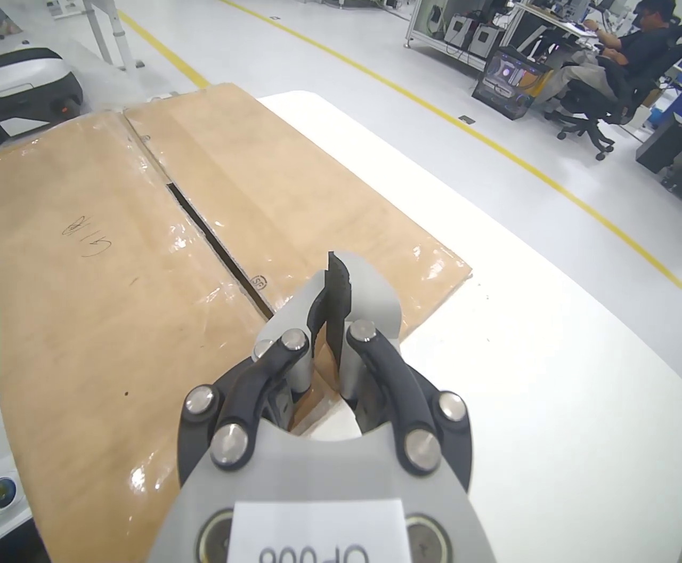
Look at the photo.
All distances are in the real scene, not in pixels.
A straight line from point (528,347) to point (451,416) would be 34 centimeters long.
The estimated depth of point (438,288) from the camera is 16 centimeters.
Point (528,347) appears at a camera distance of 32 centimeters.
In the comparison between point (503,134) and point (129,27), the closer to the camera is point (503,134).
Comparing point (451,416) and point (486,151), the smaller distance from the camera belongs to point (451,416).
